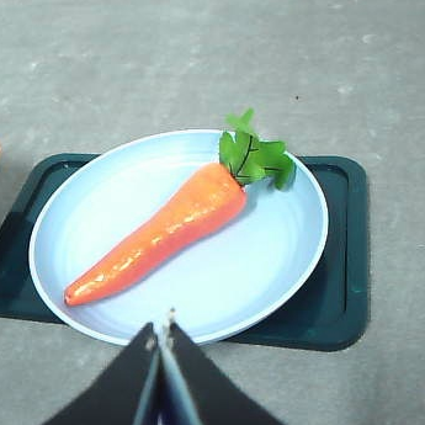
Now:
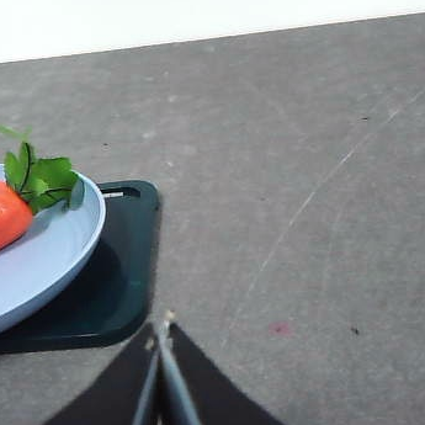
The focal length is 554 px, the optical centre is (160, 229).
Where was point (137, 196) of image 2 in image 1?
[344, 178]
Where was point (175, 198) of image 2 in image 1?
[383, 182]
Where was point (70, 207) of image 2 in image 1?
[279, 188]
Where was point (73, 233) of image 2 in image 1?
[286, 222]
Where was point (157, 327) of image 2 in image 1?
[378, 338]
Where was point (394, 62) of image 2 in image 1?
out of view
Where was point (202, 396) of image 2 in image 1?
on the gripper
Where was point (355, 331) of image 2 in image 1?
out of view
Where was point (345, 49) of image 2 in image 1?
out of view
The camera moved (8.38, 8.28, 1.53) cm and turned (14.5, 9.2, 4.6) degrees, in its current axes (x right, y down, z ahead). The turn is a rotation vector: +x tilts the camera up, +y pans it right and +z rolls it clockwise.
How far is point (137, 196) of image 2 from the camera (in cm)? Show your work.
Same point in image 1: (344, 178)
Lens distortion: small
Corrected for the turn = (344, 178) rotated by (-14.5, -9.2, -4.6) degrees = (251, 308)
Shift in x = 251 - 137 = 114 px
Pixels from centre = 251 - 160 = 91 px
Depth = (focal length * move right - pixels from centre * move ahead) / shift = (554 * 8.38 - 91 * 1.53) / 114 = (4642.52 - 139.23) / 114 = 4503.29 / 114 = 39.5 cm
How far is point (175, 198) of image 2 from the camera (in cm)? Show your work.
Same point in image 1: (383, 182)
Lens distortion: small
Corrected for the turn = (383, 182) rotated by (-14.5, -9.2, -4.6) degrees = (287, 309)
Shift in x = 287 - 175 = 112 px
Pixels from centre = 287 - 160 = 127 px
Depth = (focal length * move right - pixels from centre * move ahead) / shift = (554 * 8.38 - 127 * 1.53) / 112 = (4642.52 - 194.31) / 112 = 4448.21 / 112 = 39.7 cm
